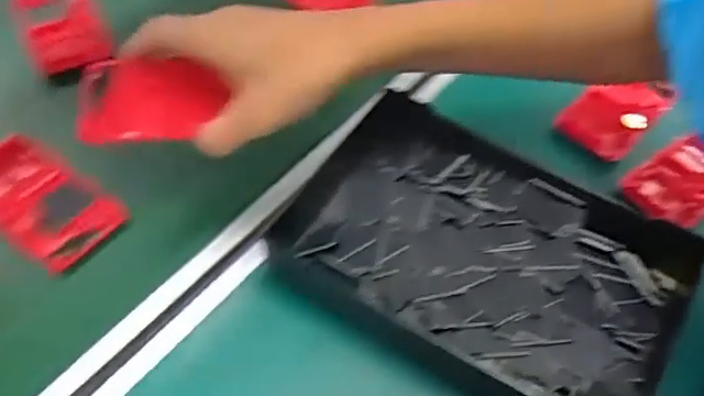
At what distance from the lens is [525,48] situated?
432 millimetres

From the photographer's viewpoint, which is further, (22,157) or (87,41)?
(87,41)

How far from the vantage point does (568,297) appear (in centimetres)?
41.0

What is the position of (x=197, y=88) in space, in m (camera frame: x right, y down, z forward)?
(-0.098, -0.070, 0.432)

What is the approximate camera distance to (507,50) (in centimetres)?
43.0

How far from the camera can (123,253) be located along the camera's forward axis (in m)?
0.485

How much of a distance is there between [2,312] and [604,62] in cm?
43.4

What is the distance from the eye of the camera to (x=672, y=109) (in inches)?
21.43

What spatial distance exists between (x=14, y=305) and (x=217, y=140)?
17.4 cm

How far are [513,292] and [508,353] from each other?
4.4 cm

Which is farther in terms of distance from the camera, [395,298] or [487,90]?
[487,90]

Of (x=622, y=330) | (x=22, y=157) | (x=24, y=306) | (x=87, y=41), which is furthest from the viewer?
(x=87, y=41)

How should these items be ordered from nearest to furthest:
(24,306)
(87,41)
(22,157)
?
(24,306), (22,157), (87,41)

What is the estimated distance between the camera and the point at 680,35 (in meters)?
0.369

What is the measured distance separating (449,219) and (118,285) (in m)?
0.237

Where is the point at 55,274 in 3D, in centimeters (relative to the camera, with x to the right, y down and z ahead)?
(-20.2, 5.3, 46.9)

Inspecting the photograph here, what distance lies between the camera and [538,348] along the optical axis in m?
0.387

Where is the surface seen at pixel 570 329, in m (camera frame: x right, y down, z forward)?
(0.138, 0.083, 0.399)

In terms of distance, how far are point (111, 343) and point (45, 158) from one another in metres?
0.170

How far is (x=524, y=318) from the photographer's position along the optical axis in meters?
0.400

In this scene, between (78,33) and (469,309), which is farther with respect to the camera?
(78,33)

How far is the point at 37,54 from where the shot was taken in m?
0.581

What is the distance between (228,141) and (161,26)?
85mm
